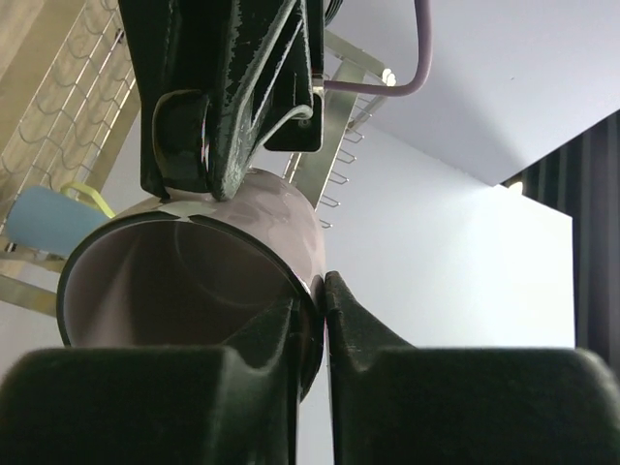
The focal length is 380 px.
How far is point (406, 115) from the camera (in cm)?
89.1
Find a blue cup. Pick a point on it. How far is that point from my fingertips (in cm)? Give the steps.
Where the fingertips would meet: pixel (313, 278), depth: about 15.0 cm
Blue cup: pixel (48, 222), depth: about 45.0 cm
Ahead = object depth - fingertip depth = 45.0 - 15.0 = 30.0 cm
Right of the fingertips: about -31.9 cm
Down from the fingertips: about -3.4 cm
Total distance = sqrt(ahead^2 + right^2 + down^2) = sqrt(30.0^2 + (-31.9)^2 + (-3.4)^2) = 43.9 cm
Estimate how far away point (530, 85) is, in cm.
73.3
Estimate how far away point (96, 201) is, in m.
0.525
